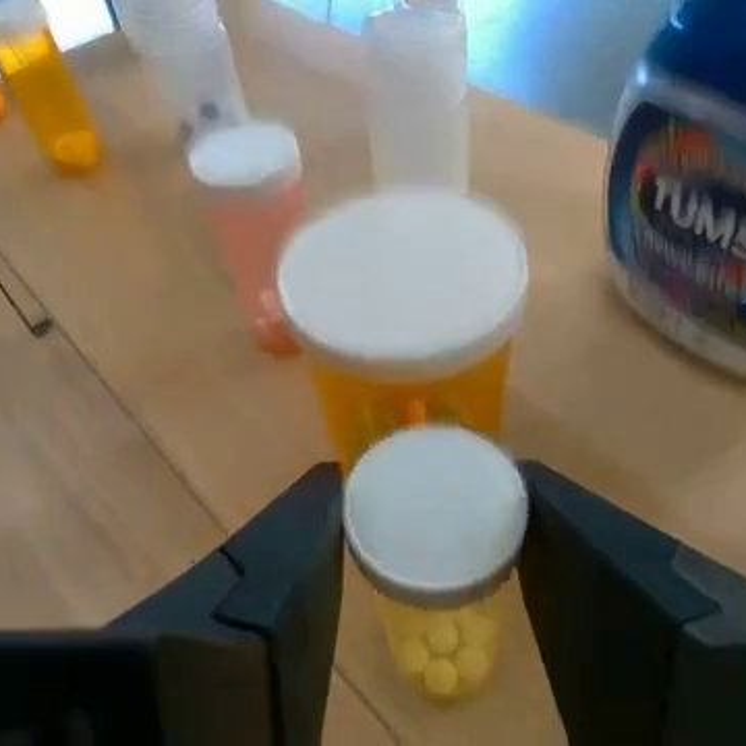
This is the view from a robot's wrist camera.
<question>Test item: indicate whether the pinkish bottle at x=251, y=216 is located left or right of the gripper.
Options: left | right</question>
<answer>left</answer>
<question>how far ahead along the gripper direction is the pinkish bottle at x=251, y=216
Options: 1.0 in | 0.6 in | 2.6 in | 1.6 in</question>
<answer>2.6 in</answer>
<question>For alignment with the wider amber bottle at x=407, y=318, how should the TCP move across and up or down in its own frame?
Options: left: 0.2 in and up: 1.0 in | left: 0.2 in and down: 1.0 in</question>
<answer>left: 0.2 in and up: 1.0 in</answer>
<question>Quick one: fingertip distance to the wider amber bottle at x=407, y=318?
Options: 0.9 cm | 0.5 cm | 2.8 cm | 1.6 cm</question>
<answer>2.8 cm</answer>
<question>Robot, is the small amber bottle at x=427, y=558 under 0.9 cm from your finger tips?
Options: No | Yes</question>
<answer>No</answer>
